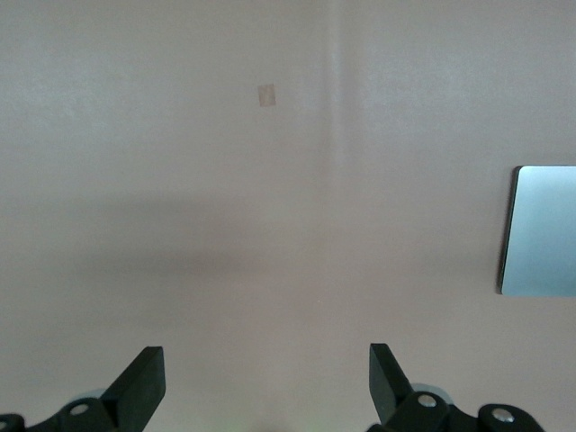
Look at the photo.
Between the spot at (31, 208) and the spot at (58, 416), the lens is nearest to the spot at (58, 416).
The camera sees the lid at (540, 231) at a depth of 54.3 centimeters.
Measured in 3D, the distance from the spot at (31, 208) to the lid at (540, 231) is 80.4 centimeters.
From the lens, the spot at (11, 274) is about 57.3 centimeters away.
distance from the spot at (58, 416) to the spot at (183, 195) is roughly 46.0 centimeters
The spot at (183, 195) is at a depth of 54.1 centimeters.
